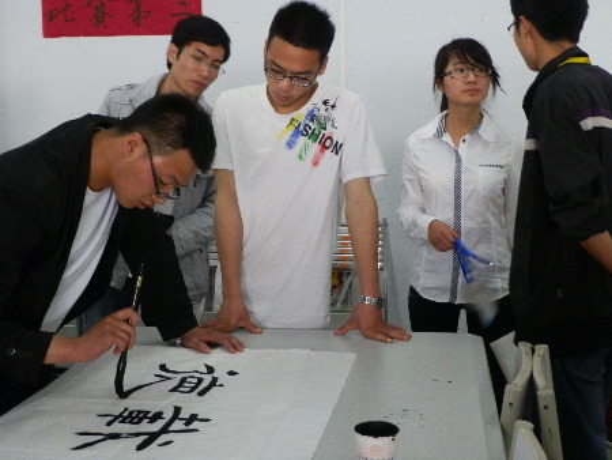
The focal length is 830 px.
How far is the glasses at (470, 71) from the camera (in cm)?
252.5
